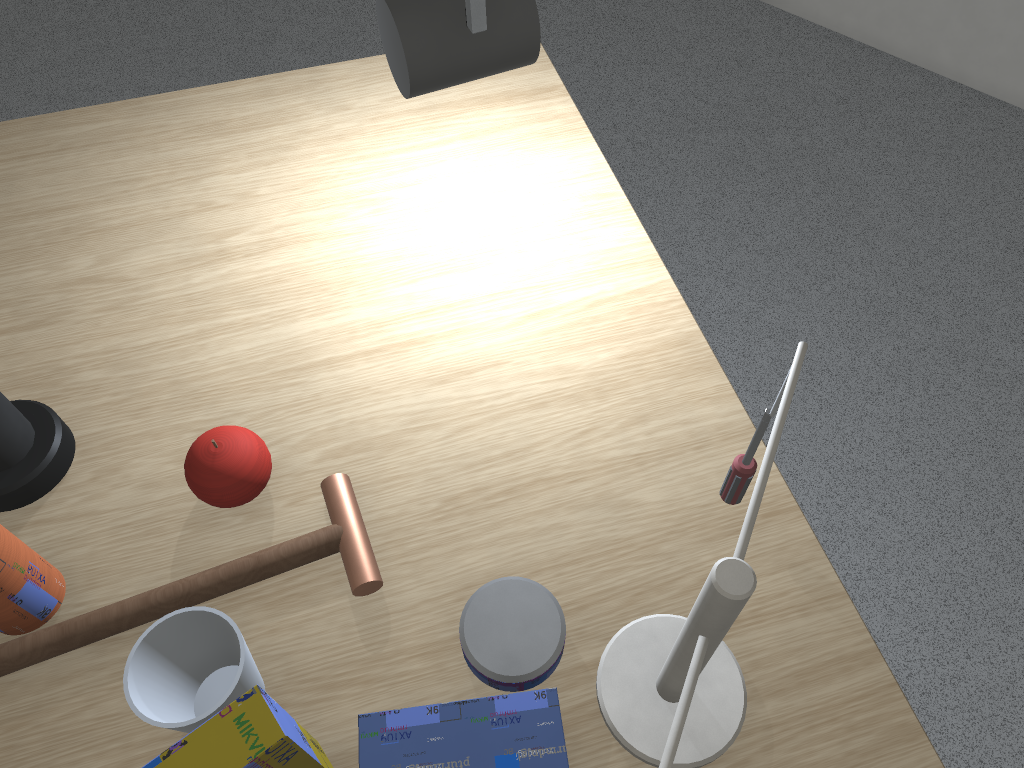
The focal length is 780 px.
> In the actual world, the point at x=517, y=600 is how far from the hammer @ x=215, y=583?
254 mm
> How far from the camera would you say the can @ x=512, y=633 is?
617 mm
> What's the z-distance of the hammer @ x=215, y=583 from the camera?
656 mm
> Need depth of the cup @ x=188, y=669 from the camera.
608 mm
